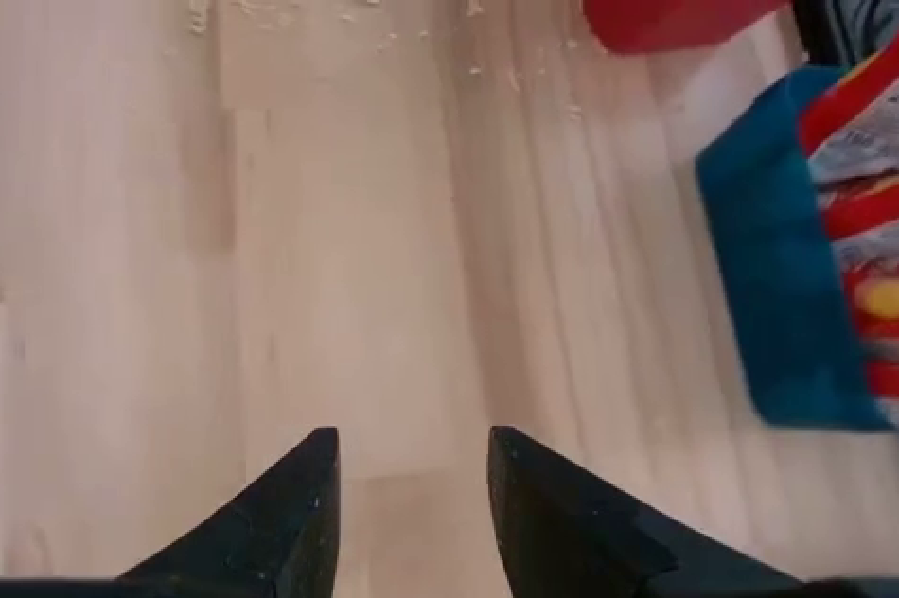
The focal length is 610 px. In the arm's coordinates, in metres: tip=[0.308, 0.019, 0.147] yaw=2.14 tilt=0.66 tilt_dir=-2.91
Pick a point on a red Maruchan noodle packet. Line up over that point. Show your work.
Red Maruchan noodle packet: at (894, 112)
Spot straight below the gripper: (292, 481)
Gap right in the picture ≈ 0.247 m
Gap up in the picture ≈ 0.159 m
Picture right, in the arm's axes = (cos(yaw), sin(yaw)) = (cos(2.14), sin(2.14)) = (-0.539, 0.842)
Picture up, in the arm's axes = (-sin(yaw), cos(yaw)) = (-0.842, -0.539)
Move = gap right · picture right + gap up · picture up = 0.247 · (-0.539, 0.842) + 0.159 · (-0.842, -0.539) = (-0.267, 0.122) m
New position = tip + move = (0.308, 0.019) + (-0.267, 0.122) = (0.041, 0.141) m
Distance to move = √((-0.267)² + 0.122²) = 0.294 m
Lined up before moving (within 0.02 m)? 0.294 ≥ 0.02, so no
